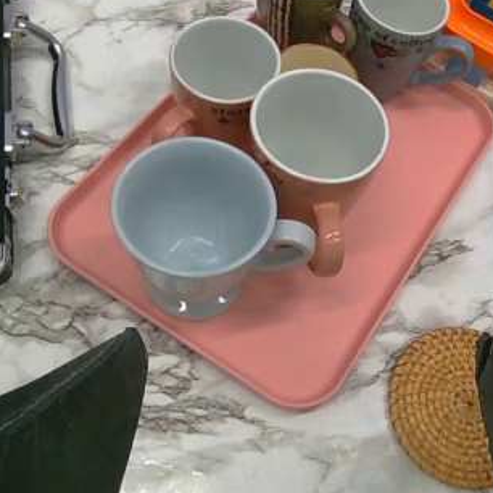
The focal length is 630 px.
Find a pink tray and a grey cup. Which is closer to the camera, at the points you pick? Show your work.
Pink tray: at (290, 340), depth ≈ 41.6 cm
Grey cup: at (401, 7), depth ≈ 46.1 cm
Compare the depths: 41.6 < 46.1
Closer to the camera: pink tray
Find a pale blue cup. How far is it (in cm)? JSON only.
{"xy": [194, 211], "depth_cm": 38.6}
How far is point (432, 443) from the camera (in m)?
0.403
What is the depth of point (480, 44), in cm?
48.6
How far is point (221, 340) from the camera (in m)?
0.407
